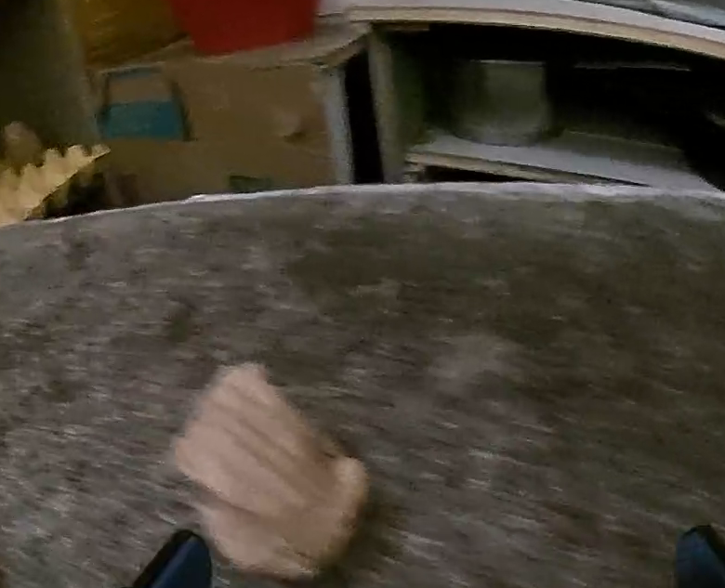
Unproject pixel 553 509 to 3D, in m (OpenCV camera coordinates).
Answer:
(0.055, 0.062, 0.151)

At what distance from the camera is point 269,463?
0.426 ft

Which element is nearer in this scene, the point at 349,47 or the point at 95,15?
the point at 349,47

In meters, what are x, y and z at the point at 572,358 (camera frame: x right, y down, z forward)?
(0.076, 0.023, 0.197)

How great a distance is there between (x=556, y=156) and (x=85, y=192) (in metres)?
0.59

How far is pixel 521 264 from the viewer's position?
0.24m

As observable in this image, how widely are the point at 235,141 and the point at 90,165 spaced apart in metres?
0.20

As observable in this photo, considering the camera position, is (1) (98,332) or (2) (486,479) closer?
(2) (486,479)

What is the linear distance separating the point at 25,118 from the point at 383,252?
2.234 ft

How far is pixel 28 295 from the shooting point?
0.27m

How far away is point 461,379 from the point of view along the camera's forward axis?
0.20 m

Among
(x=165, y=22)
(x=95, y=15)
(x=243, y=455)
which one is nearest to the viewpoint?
(x=243, y=455)

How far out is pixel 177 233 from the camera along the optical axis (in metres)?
0.29

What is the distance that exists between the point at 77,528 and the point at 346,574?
96 mm

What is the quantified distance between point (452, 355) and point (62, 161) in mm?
637

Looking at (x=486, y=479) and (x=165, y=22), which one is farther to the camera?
(x=165, y=22)

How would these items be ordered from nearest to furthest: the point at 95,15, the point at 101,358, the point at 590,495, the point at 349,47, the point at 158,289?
the point at 590,495
the point at 101,358
the point at 158,289
the point at 349,47
the point at 95,15

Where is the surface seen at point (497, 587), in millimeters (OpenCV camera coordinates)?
(35, 77, 134)

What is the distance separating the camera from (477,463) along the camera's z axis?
0.17 m

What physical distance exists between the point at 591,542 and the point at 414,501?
0.176 feet

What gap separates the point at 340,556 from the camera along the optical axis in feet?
0.49

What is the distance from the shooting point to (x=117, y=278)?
268 millimetres

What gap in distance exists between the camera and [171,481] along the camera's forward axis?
0.18 meters
